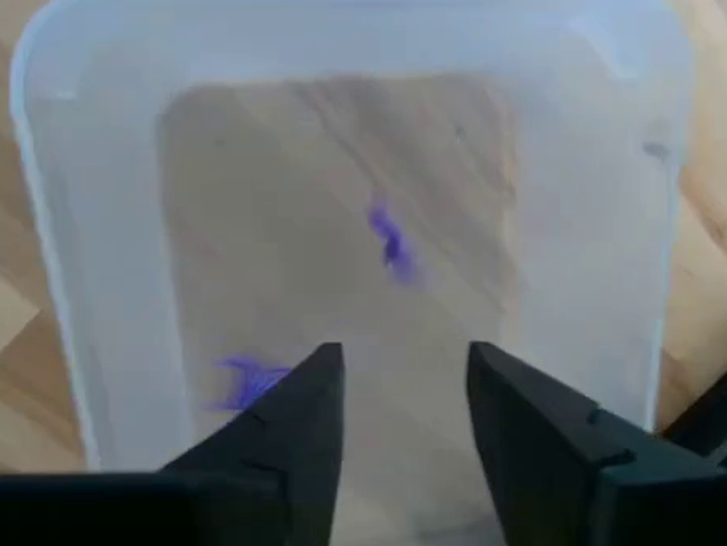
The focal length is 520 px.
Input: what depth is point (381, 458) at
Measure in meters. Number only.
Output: 0.191
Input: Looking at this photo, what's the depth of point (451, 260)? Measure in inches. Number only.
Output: 7.0
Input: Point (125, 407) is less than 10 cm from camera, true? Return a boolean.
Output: False
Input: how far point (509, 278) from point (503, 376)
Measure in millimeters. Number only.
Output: 102
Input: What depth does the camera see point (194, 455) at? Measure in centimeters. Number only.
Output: 6.1
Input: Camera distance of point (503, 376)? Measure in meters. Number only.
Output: 0.086
